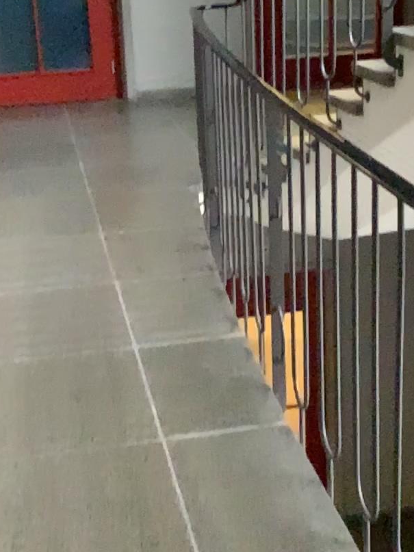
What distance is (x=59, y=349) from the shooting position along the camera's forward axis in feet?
12.2

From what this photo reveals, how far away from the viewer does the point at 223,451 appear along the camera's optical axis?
3.00 metres

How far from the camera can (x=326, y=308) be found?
268cm

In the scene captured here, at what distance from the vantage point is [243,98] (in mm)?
3346

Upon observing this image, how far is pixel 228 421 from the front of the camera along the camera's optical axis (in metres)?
3.17

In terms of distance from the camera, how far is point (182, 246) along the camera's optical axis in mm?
4723

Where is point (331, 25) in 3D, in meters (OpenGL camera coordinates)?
(0.50, 1.00, -4.34)

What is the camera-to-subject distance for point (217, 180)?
3.52 m

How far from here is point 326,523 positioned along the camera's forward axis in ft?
8.66

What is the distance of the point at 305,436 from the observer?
3.00 metres
